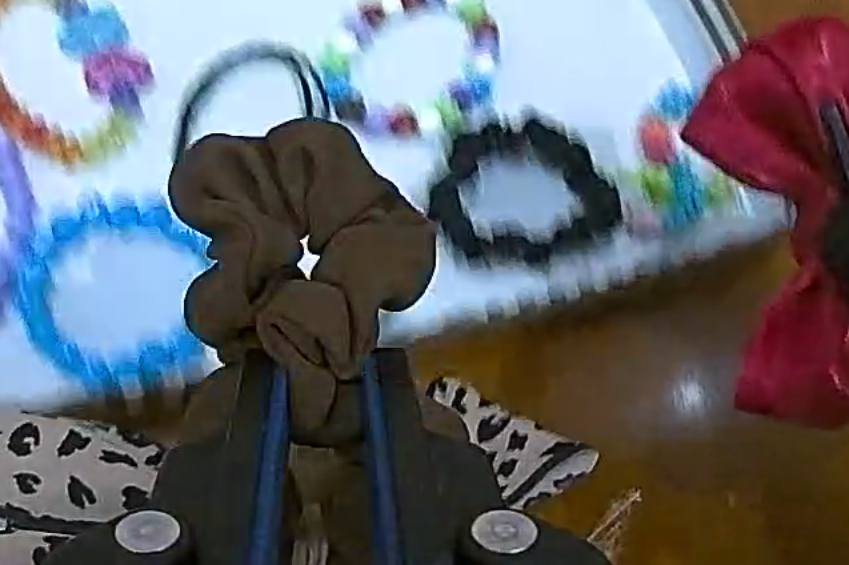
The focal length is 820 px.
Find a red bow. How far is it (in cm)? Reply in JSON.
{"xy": [821, 365], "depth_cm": 15.4}
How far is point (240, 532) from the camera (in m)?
0.079
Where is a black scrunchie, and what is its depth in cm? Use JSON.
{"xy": [540, 143], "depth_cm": 27.8}
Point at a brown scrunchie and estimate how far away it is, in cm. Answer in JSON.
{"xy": [244, 288], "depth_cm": 11.9}
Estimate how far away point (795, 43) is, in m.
0.172
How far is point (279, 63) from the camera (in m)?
0.285
